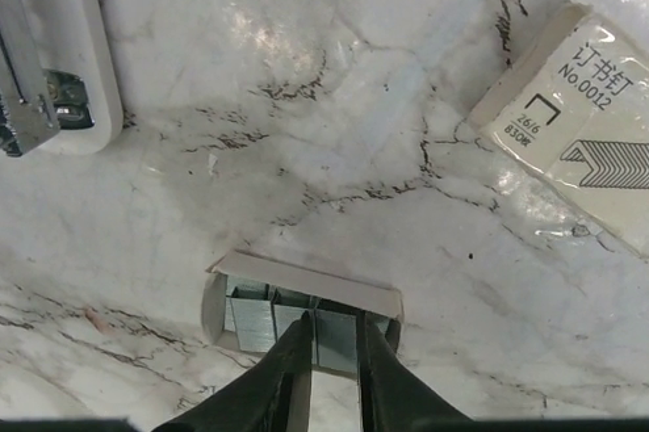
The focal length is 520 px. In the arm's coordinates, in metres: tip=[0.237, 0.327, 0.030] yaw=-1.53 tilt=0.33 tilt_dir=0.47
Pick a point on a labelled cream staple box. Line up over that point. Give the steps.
Labelled cream staple box: pixel (586, 108)
Spot straight below the gripper: (335, 324)
Error right in the picture ≈ 0.055 m
Error up in the picture ≈ 0.067 m
Picture right, in the arm's axes = (cos(yaw), sin(yaw)) = (cos(-1.53), sin(-1.53)) = (0.041, -0.999)
Picture up, in the arm's axes = (-sin(yaw), cos(yaw)) = (0.999, 0.041)
Move = error right × picture right + error up × picture up = 0.055 × (0.041, -0.999) + 0.067 × (0.999, 0.041) = (0.069, -0.052) m
Target = tip + move = (0.237, 0.327) + (0.069, -0.052) = (0.306, 0.275) m
Length of the move = √(0.069² + (-0.052)²) = 0.086 m
Lined up already (within 0.02 m)? 0.086 ≥ 0.02, so no
